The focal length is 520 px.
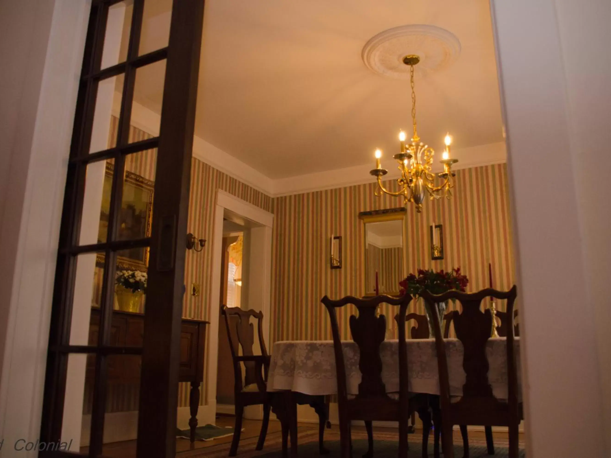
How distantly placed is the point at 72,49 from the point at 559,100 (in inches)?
73.7

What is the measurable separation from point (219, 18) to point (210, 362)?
10.7 feet

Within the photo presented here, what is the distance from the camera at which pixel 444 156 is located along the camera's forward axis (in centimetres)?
366

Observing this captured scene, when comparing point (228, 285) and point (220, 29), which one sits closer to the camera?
point (220, 29)

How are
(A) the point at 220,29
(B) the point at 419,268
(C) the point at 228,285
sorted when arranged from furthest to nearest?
(C) the point at 228,285
(B) the point at 419,268
(A) the point at 220,29

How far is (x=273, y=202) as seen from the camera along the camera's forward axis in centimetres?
662

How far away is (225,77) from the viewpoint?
4258mm

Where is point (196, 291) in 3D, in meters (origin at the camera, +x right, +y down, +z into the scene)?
(-1.08, 0.62, 5.12)

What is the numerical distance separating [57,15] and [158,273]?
1.26m

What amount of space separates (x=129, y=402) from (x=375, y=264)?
4382 mm

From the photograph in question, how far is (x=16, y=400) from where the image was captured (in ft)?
5.93

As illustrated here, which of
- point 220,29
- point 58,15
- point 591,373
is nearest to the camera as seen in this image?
point 591,373

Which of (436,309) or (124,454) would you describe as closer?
(124,454)

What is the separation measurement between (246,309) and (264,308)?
0.73ft

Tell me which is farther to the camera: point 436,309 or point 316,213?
point 316,213

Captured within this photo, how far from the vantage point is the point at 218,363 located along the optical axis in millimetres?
6729

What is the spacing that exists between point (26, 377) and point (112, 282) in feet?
1.51

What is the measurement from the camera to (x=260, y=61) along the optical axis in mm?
4033

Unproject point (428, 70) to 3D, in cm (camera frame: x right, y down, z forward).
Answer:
(97, -125, 409)

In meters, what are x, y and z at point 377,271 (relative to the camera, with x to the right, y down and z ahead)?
(0.72, 0.43, 5.20)

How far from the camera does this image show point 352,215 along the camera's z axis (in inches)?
239

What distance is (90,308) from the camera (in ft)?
6.73

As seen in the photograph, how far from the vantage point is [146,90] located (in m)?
4.33
